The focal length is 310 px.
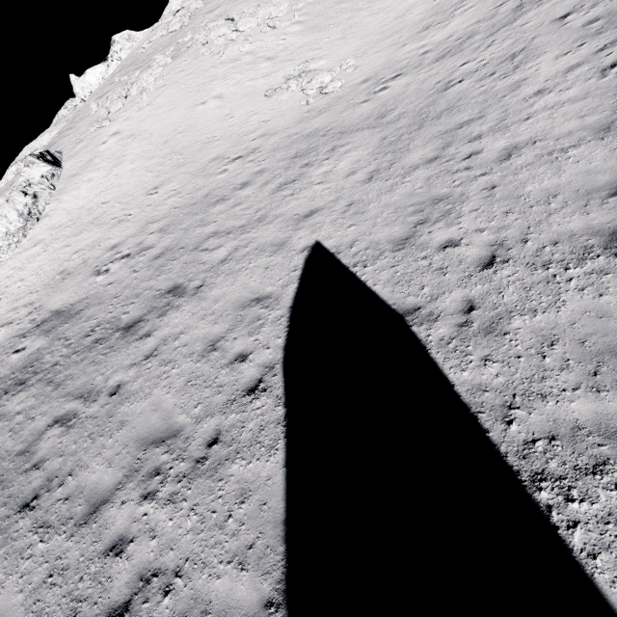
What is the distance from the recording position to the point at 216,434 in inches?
255

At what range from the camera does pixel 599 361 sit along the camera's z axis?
472 cm

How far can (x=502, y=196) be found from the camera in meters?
7.81

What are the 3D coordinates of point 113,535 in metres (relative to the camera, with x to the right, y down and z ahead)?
(-3.66, 4.26, 5.79)

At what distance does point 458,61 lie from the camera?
13.6 metres

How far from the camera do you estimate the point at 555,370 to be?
4.86 meters

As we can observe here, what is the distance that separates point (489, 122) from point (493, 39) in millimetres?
6858

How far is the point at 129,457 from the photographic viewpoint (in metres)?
6.88

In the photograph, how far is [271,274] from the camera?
378 inches

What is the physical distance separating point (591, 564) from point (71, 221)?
25.8 meters

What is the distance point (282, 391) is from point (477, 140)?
9.82 meters

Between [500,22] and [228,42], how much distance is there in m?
19.6

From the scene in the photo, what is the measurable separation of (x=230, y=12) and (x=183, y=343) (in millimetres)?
33649

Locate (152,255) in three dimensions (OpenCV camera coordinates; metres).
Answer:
(-6.87, -2.32, 13.62)

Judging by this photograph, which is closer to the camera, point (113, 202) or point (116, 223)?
point (116, 223)

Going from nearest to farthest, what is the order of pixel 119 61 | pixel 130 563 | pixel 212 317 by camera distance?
pixel 130 563
pixel 212 317
pixel 119 61

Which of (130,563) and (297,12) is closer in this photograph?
(130,563)

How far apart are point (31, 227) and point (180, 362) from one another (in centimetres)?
2115

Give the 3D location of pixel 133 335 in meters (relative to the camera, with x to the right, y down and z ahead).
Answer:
(-5.80, 0.88, 10.23)

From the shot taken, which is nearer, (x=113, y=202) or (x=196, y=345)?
(x=196, y=345)

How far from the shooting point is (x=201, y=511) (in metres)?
5.46

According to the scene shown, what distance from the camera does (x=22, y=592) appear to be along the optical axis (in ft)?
18.6

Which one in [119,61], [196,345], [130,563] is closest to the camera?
[130,563]
